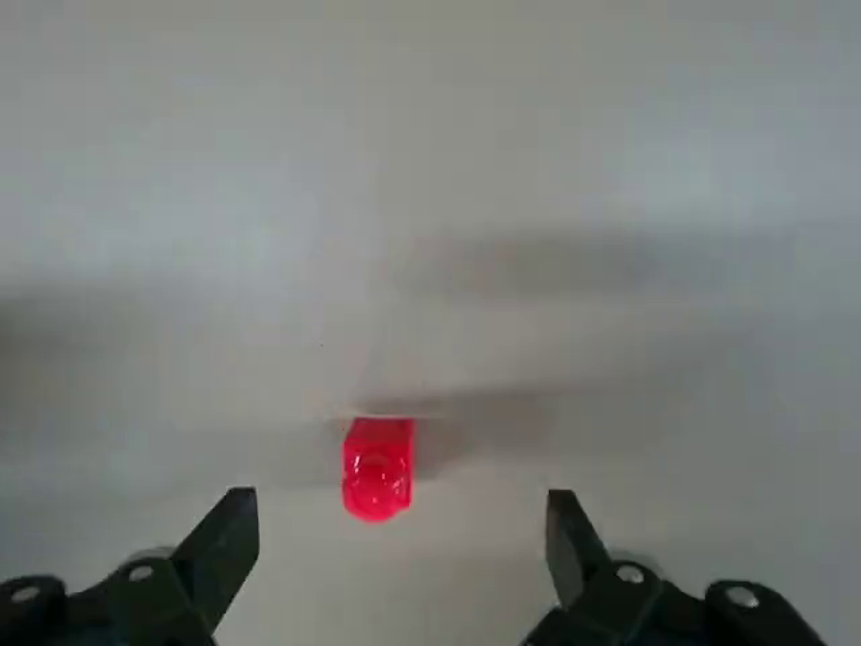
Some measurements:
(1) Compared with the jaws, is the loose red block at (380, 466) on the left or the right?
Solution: left
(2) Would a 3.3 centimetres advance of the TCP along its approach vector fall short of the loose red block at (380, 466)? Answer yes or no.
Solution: yes
